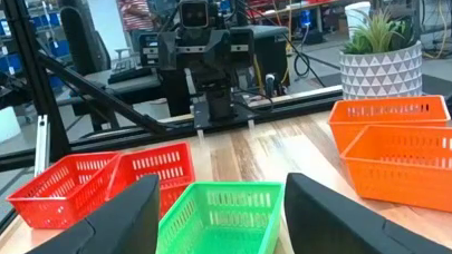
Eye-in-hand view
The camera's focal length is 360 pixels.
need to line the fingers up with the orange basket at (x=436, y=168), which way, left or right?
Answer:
My answer: right.
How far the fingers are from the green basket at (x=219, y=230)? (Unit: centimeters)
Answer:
Close to 33.9 cm.
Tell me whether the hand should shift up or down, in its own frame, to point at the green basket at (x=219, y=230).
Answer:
For pointing at the green basket at (x=219, y=230), the required vertical shift in the gripper's frame is down.
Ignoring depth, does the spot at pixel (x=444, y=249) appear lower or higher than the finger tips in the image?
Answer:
In the image, the spot at pixel (x=444, y=249) appears lower than the finger tips.
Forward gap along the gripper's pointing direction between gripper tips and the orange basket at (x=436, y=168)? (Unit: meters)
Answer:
About 0.234 m, forward only.
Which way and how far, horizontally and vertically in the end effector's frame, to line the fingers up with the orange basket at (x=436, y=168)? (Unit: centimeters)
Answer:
It's 24.6 cm right and 11.4 cm down in the gripper's frame.
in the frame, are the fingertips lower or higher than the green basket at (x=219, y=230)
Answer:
In the frame, the fingertips appear higher than the green basket at (x=219, y=230).
